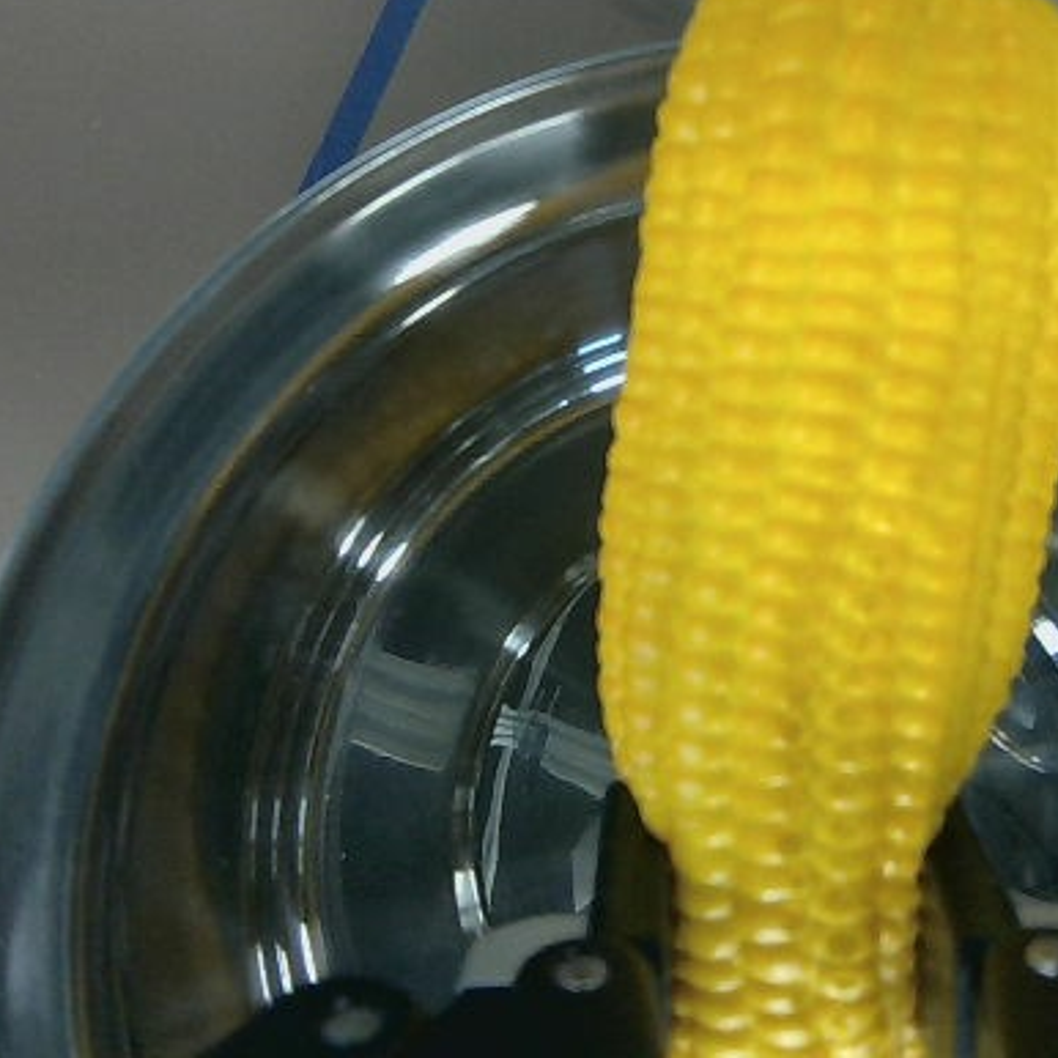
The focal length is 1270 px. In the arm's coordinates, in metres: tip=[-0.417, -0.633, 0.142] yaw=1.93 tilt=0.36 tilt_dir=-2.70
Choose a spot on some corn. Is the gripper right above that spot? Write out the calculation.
Corn: at (875, 187)
Going straight down, the gripper lands at: (776, 859)
Offset right in the picture ≈ 0.010 m
Offset up in the picture ≈ 0.068 m
Picture right, in the arm's axes = (cos(yaw), sin(yaw)) = (cos(1.93), sin(1.93)) = (-0.352, 0.936)
Picture up, in the arm's axes = (-sin(yaw), cos(yaw)) = (-0.936, -0.352)
Move = offset right × picture right + offset up × picture up = 0.010 × (-0.352, 0.936) + 0.068 × (-0.936, -0.352) = (-0.067, -0.015) m
Target = tip + move = (-0.417, -0.633) + (-0.067, -0.015) = (-0.484, -0.648) m
Distance to move = √((-0.067)² + (-0.015)²) = 0.069 m
Lined up (within 0.02 m)? 0.069 ≥ 0.02, so no
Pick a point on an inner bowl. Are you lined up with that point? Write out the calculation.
Inner bowl: at (272, 741)
Going straight down, the gripper lands at: (776, 859)
Offset right in the picture ≈ -0.087 m
Offset up in the picture ≈ 0.015 m
Picture right, in the arm's axes = (cos(yaw), sin(yaw)) = (cos(1.93), sin(1.93)) = (-0.352, 0.936)
Picture up, in the arm's axes = (-sin(yaw), cos(yaw)) = (-0.936, -0.352)
Move = offset right × picture right + offset up × picture up = -0.087 × (-0.352, 0.936) + 0.015 × (-0.936, -0.352) = (0.017, -0.087) m
Target = tip + move = (-0.417, -0.633) + (0.017, -0.087) = (-0.400, -0.720) m
Distance to move = √(0.017² + (-0.087)²) = 0.089 m
Lined up (within 0.02 m)? 0.089 ≥ 0.02, so no
